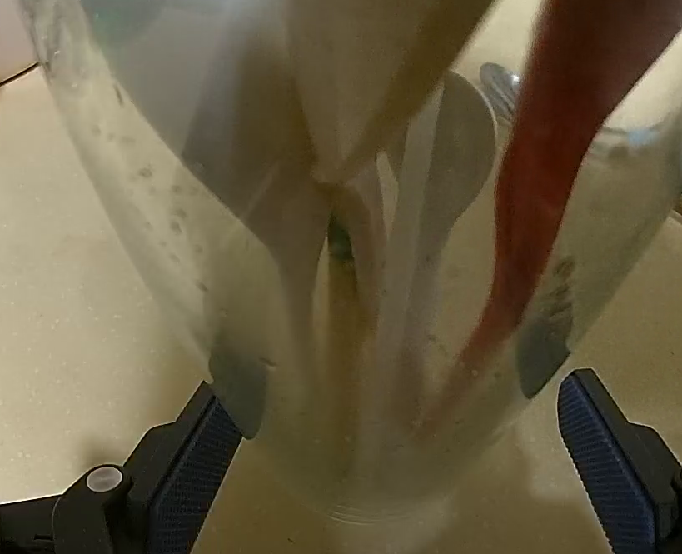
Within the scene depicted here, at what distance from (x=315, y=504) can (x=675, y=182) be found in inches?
8.35

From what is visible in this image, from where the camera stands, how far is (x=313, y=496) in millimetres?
130

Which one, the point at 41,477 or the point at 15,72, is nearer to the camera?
the point at 41,477

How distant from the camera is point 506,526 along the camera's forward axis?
12.1 cm

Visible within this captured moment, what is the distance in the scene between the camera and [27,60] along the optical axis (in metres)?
0.278

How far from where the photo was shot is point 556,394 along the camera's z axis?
14.4cm

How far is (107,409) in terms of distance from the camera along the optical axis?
0.144 m

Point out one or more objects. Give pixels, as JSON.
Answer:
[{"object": "clear jar", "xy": [380, 140]}, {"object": "white spoon", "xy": [147, 8]}, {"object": "red utensil", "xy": [579, 72]}]

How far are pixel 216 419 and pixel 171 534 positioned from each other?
26 millimetres

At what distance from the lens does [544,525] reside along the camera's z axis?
12.0 cm

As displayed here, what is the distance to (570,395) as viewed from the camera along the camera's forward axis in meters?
0.104

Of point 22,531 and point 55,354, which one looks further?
point 55,354

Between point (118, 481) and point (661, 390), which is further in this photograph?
point (661, 390)

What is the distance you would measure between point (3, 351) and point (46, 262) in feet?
0.137

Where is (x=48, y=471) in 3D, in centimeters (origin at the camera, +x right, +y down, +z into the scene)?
(-8.9, 6.0, 12.9)

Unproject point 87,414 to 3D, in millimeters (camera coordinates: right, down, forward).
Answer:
(-79, 43, 142)

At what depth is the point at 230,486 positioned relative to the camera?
13.1cm

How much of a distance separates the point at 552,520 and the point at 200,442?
3.75 inches
